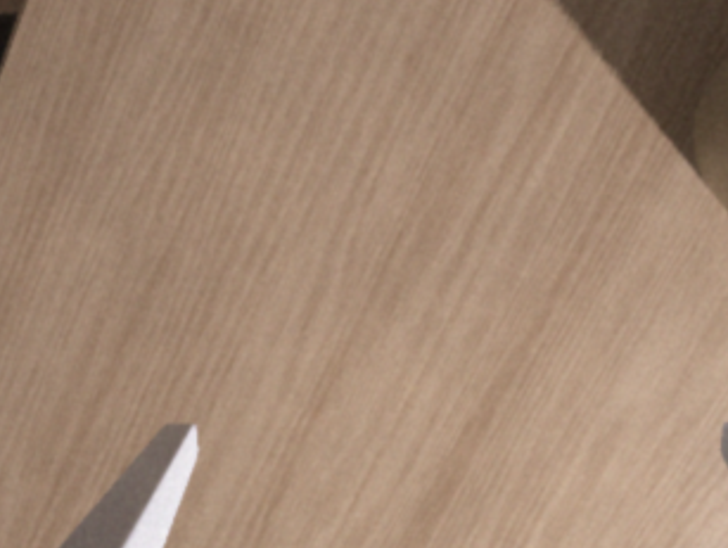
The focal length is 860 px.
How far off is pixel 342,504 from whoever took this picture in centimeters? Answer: The camera is separated from pixel 342,504 by 28.6 cm.
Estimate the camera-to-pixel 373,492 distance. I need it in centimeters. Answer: Pixel 373,492 sits 28.4 cm from the camera.
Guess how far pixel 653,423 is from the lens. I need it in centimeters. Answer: Pixel 653,423 lies at roughly 27.2 cm from the camera.
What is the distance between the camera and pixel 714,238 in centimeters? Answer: The distance from the camera to pixel 714,238 is 25.3 cm.
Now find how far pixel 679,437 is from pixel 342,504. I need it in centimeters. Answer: The distance from pixel 342,504 to pixel 679,437 is 10.9 cm.
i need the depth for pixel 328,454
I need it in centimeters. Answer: The range from the camera to pixel 328,454 is 28.0 cm.
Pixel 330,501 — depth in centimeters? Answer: The z-distance from the camera to pixel 330,501 is 28.6 cm.
